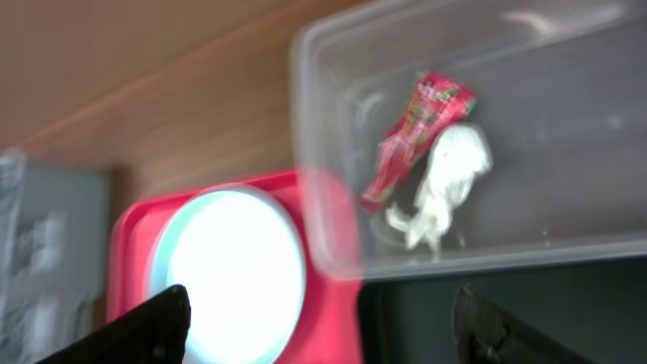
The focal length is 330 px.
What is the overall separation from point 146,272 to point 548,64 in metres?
0.47

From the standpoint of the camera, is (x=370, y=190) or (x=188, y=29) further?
(x=188, y=29)

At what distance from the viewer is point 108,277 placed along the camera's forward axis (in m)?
0.41

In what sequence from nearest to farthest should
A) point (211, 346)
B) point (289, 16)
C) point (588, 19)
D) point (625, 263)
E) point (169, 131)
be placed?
point (625, 263) < point (588, 19) < point (211, 346) < point (289, 16) < point (169, 131)

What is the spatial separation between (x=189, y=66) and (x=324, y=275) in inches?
12.88

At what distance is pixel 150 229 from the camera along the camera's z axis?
400 mm

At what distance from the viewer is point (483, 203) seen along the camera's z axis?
0.27 metres

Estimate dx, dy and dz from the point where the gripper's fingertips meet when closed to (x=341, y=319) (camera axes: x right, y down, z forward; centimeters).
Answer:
(1.9, 9.1, 20.4)

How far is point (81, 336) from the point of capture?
388mm

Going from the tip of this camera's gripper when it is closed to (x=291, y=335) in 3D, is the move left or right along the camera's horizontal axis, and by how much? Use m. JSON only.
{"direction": "left", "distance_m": 0.027}

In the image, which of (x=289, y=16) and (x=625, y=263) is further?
(x=289, y=16)

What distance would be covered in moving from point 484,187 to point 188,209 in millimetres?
298

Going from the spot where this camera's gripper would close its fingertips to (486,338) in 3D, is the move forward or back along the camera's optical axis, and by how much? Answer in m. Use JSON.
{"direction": "back", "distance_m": 0.019}

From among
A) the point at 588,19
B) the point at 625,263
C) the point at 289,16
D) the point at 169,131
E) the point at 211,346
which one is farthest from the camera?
the point at 169,131

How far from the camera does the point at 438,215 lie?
0.26m

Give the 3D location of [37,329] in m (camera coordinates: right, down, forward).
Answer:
(-0.301, 0.158, 0.347)

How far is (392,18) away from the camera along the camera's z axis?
227mm

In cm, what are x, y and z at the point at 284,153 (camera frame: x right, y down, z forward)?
(-3.9, -3.0, 35.7)

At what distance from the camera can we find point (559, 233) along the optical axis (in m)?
0.25

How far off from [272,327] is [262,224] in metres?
0.10

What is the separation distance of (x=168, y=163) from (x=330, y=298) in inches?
10.46

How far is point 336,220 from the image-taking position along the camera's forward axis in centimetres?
23.8

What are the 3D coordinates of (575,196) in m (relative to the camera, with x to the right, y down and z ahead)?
(0.199, 0.012, 0.253)

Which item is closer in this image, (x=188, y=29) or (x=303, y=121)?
(x=303, y=121)

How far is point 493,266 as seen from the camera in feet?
0.60

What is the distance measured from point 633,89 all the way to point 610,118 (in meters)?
0.03

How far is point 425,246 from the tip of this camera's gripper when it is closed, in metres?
0.20
